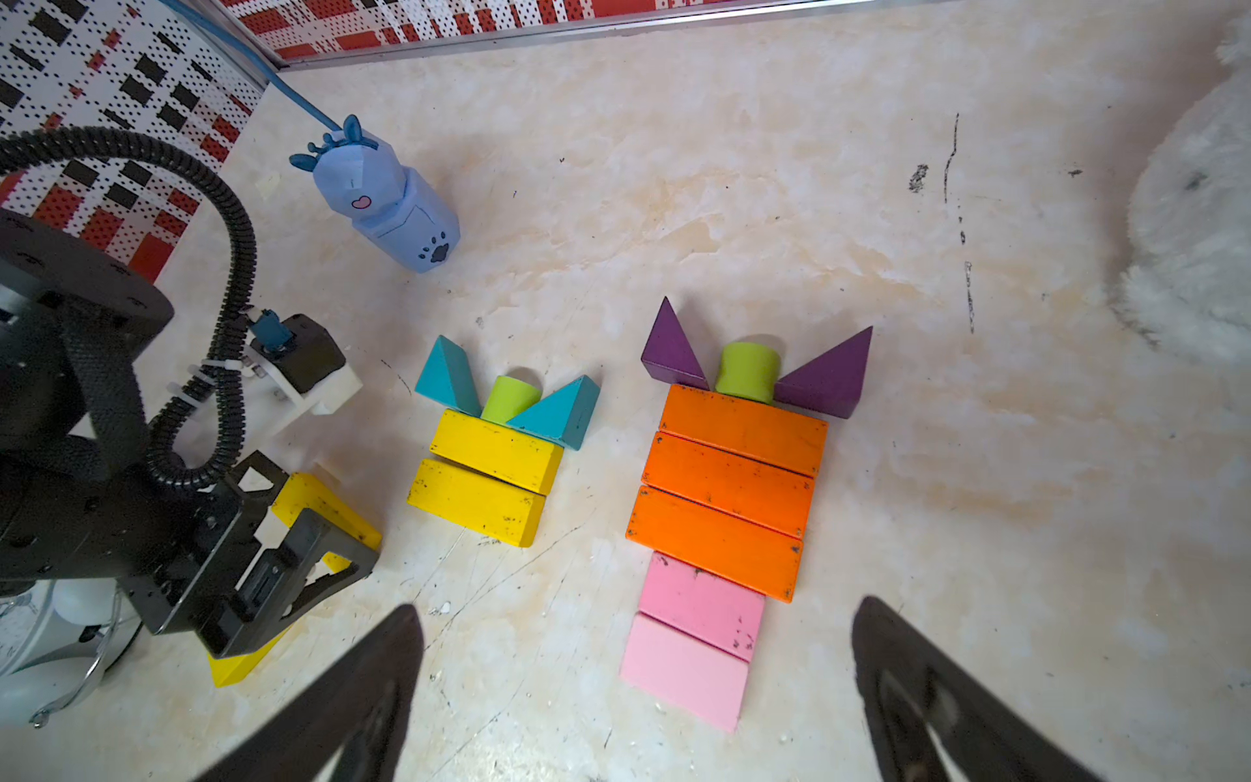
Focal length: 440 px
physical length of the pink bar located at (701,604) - 6 centimetres
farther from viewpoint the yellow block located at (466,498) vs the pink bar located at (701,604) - the yellow block
